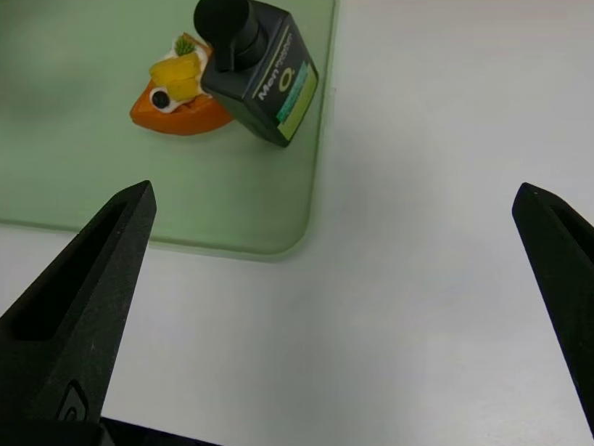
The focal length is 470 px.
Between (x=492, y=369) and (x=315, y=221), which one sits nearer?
(x=492, y=369)

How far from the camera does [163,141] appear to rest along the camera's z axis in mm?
398

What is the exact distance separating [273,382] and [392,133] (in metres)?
0.206

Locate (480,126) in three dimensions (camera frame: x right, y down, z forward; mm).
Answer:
(133, -70, 341)

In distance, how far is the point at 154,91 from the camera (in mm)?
354

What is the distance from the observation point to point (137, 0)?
0.425 m

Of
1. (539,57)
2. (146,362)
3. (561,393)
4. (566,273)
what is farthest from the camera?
(146,362)

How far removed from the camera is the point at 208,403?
0.359 metres

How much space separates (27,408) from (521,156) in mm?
340

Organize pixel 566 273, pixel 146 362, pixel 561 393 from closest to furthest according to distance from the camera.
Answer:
1. pixel 566 273
2. pixel 561 393
3. pixel 146 362

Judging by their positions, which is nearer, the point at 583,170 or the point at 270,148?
the point at 583,170

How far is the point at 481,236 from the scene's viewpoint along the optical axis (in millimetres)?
330

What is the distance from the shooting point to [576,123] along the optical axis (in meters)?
0.326

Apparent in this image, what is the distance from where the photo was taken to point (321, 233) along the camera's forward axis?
0.357 meters

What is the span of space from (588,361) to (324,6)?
35.7 centimetres

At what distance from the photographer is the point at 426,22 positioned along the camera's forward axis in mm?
361

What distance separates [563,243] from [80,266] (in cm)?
9.7

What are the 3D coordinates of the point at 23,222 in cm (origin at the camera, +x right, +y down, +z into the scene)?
(-24.7, 0.0, 42.0)

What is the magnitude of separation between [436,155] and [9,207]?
1.237 feet

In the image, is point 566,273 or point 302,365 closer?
point 566,273

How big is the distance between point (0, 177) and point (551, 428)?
19.40 inches

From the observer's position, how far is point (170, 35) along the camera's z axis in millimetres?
411

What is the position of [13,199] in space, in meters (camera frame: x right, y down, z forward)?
(-0.261, -0.022, 0.427)
